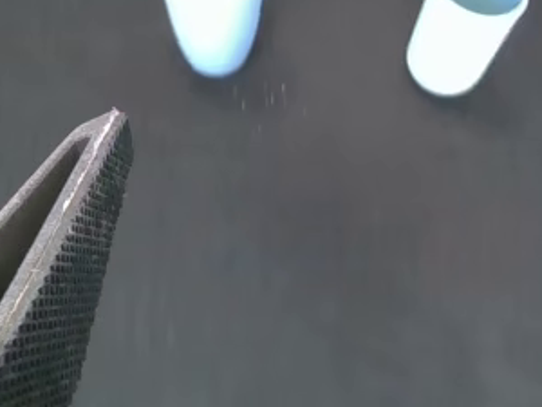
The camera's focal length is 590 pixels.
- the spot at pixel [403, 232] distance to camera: 0.42 m
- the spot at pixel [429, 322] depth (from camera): 0.39 m
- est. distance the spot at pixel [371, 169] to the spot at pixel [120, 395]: 0.24 m
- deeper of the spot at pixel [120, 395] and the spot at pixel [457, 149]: the spot at pixel [457, 149]
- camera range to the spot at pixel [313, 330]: 0.39 m
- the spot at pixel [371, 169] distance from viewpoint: 0.45 m
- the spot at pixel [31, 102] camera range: 0.47 m
